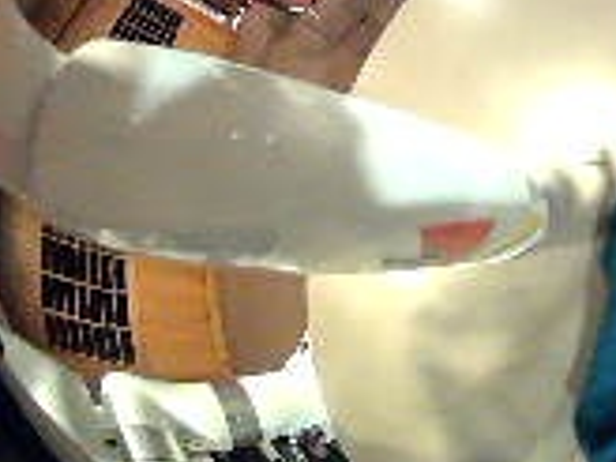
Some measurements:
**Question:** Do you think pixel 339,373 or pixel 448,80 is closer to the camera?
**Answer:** pixel 448,80

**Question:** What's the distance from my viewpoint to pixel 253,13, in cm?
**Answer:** approximately 336.2 centimetres

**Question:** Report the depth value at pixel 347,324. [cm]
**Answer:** approximately 29.7 centimetres

